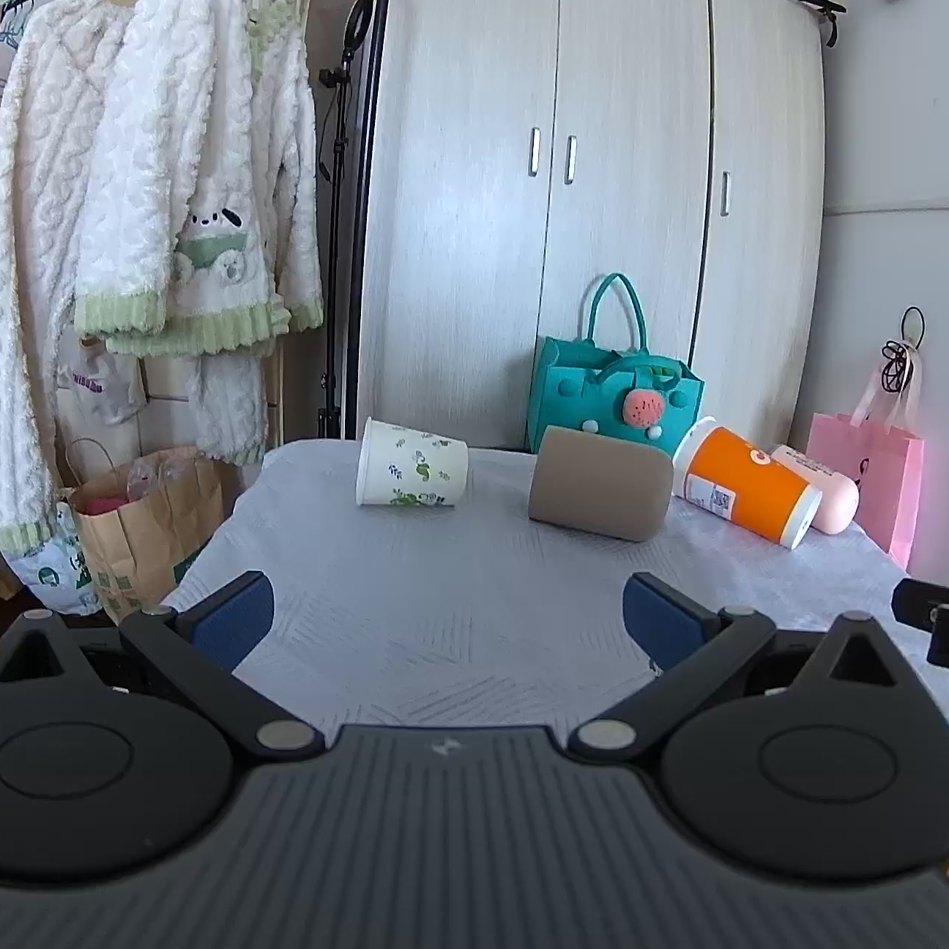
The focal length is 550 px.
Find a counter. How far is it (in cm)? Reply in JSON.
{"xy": [472, 597], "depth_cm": 31.8}
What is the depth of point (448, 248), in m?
0.952
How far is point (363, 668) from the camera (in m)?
0.251
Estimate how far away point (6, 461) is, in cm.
60.9
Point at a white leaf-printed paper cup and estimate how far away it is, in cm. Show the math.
Position in the image: (411, 473)
Edge pixels: (356, 461), (468, 475)
Size in the image = sqrt((468 - 356)^2 + (475 - 461)^2) = 113 px
Real size ≈ 8.5 cm
Depth = focal length * real size / size in the image = 550 * 8.5 / 113 = 41.4 cm
